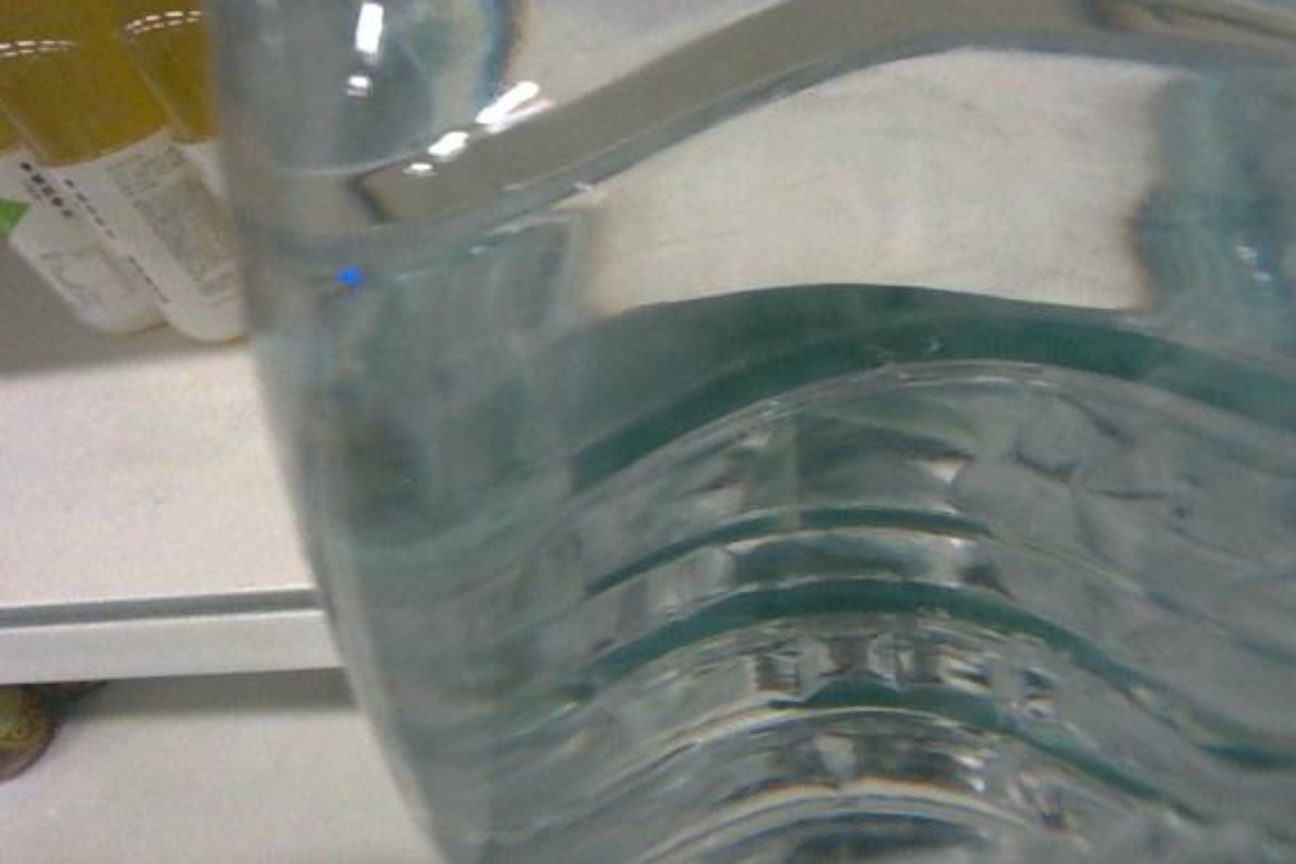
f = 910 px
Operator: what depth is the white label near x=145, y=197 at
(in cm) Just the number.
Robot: 37.3
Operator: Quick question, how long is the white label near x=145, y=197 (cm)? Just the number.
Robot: 8.6
